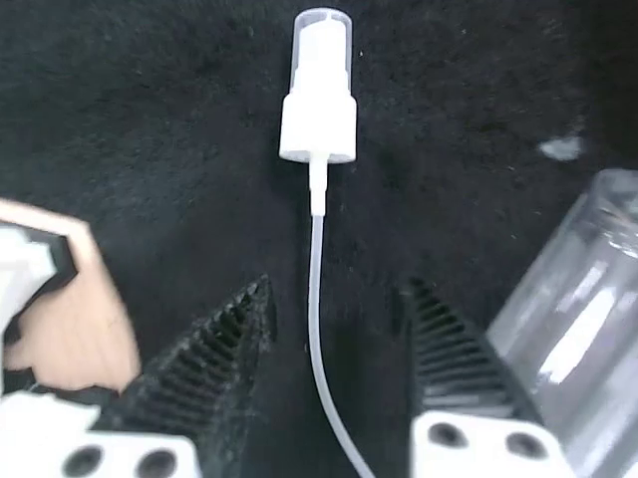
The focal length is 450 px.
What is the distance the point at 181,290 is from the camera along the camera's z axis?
15.2 cm

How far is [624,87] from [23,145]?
0.202 meters

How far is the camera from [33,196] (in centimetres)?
14.8

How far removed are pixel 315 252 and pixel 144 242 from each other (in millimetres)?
57

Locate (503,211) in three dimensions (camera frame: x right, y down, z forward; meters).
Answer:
(0.065, -0.008, 0.154)

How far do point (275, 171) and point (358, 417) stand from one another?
8.9 centimetres

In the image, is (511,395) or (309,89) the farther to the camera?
(309,89)

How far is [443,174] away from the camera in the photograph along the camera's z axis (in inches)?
6.02

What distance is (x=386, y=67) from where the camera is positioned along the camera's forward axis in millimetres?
150

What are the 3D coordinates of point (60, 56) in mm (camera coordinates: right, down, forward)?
(-81, -57, 146)

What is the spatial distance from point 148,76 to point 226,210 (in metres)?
0.050

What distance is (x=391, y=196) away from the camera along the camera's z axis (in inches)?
6.01

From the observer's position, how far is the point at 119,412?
0.277ft

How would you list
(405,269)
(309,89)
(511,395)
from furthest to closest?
(405,269)
(309,89)
(511,395)

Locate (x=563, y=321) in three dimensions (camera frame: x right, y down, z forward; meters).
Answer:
(0.083, 0.029, 0.150)

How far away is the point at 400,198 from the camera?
6.01 inches

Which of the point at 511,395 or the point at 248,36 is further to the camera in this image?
the point at 248,36

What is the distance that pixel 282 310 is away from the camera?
0.502ft

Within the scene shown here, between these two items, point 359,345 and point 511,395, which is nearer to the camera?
point 511,395

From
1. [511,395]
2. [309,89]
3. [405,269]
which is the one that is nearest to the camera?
[511,395]

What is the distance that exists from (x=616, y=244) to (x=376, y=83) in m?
0.097

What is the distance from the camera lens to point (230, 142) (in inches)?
5.88

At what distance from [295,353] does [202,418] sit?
71mm
